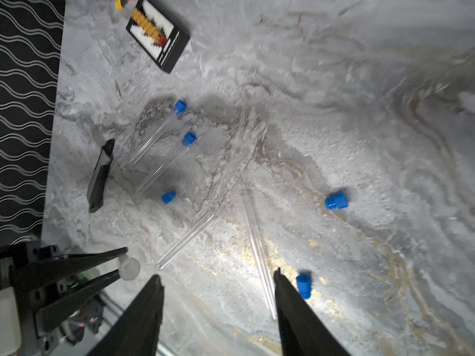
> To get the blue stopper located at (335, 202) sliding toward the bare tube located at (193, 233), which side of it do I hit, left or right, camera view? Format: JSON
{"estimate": "right"}
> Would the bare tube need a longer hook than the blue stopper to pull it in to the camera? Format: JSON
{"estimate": "yes"}
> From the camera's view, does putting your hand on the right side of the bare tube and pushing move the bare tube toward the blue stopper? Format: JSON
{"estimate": "no"}
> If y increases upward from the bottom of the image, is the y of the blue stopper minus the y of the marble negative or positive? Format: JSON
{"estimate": "negative"}
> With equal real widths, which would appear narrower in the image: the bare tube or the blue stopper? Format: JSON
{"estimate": "the bare tube"}
